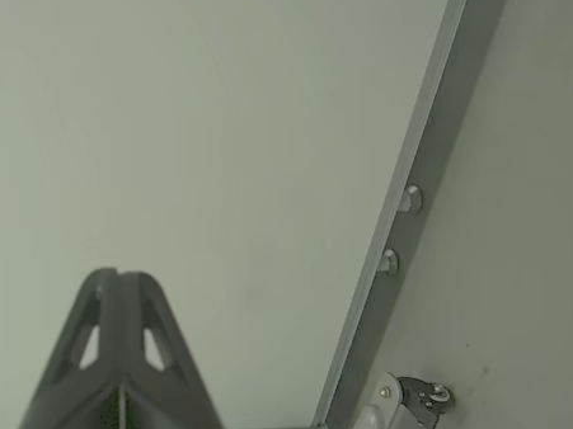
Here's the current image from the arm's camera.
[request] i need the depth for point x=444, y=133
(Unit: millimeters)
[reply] Estimated at 850 mm.
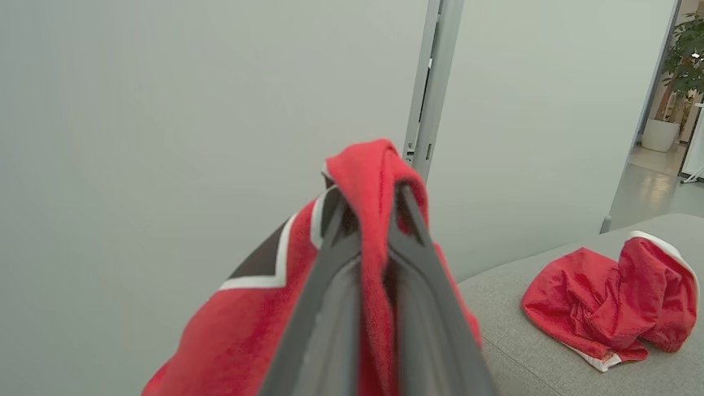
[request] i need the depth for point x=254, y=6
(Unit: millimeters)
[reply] Estimated at 528 mm.
